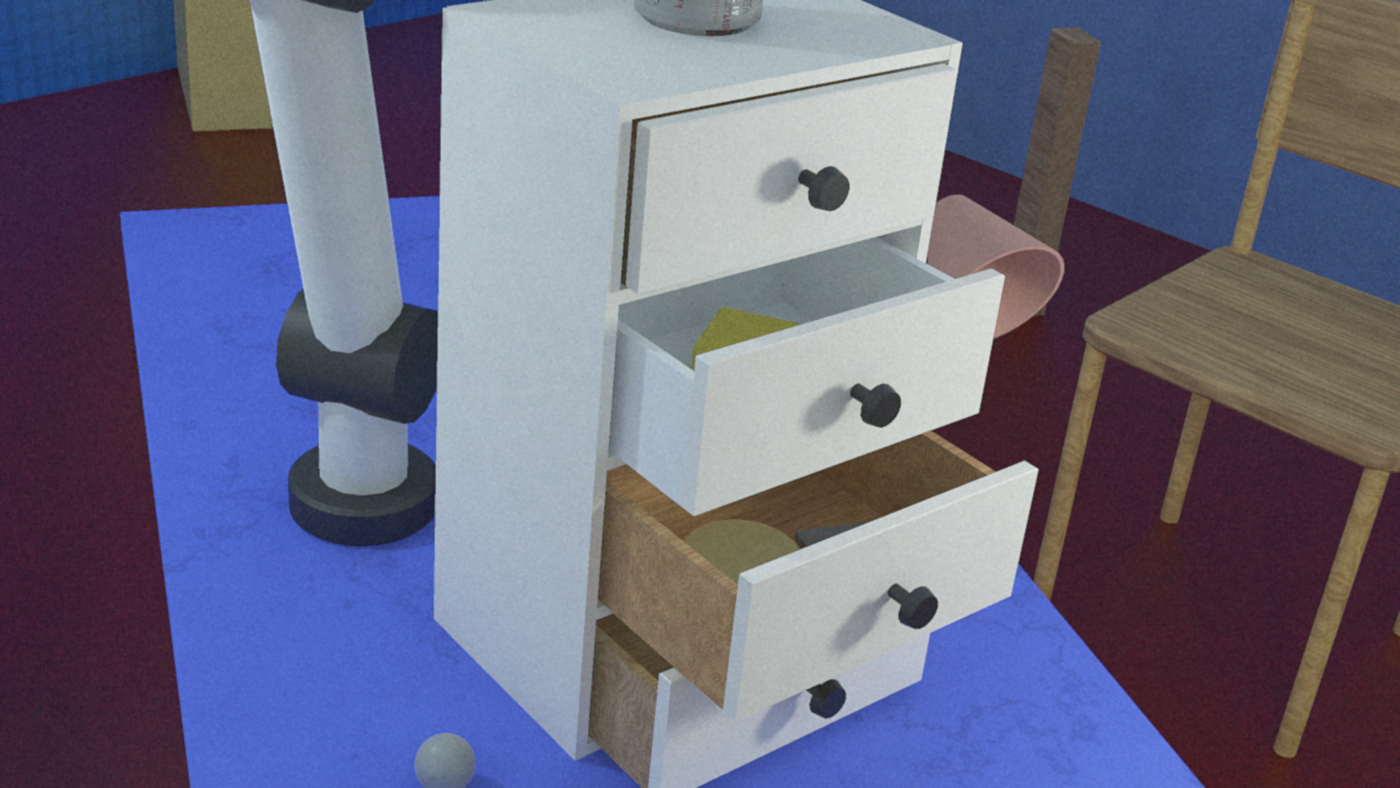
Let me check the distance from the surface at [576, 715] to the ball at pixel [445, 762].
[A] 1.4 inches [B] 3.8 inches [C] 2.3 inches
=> B
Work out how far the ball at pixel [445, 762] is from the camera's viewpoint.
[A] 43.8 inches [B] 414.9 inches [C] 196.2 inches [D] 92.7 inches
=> A
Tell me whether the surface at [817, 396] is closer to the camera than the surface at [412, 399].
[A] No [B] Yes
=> B
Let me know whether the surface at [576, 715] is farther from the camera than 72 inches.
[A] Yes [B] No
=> B
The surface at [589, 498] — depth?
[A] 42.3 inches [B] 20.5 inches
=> A
